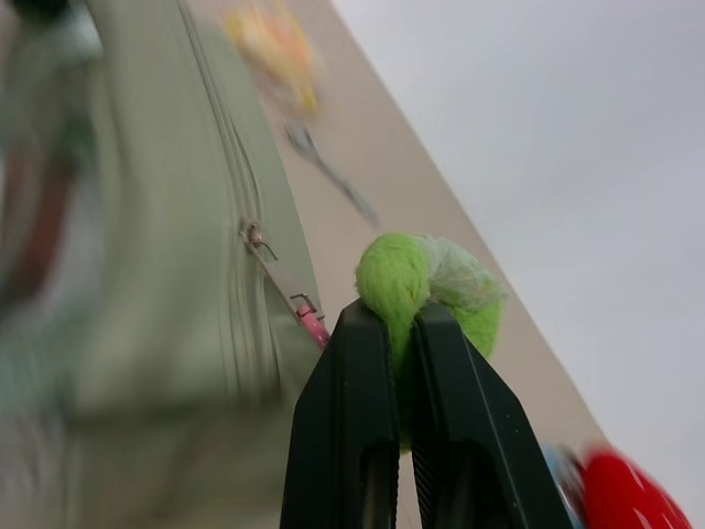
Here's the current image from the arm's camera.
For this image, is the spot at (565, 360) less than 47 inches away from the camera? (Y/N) Y
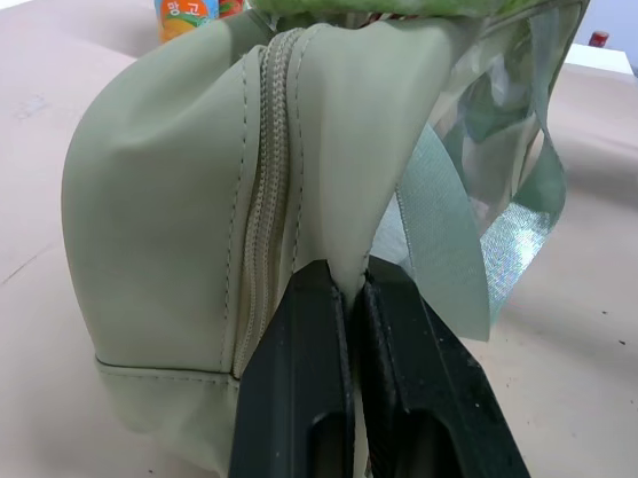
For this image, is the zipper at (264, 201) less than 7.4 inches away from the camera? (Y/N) Y
